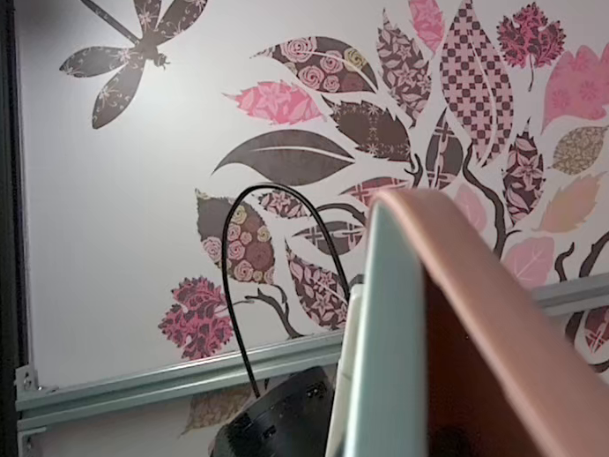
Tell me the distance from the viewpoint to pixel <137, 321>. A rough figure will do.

74 cm

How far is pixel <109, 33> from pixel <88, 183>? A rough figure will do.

17 cm

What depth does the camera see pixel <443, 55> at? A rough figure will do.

70 cm

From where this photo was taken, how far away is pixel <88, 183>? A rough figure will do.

75 cm

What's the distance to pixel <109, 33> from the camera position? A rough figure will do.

76 cm

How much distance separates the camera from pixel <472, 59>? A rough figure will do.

70 cm

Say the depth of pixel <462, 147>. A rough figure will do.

70 cm

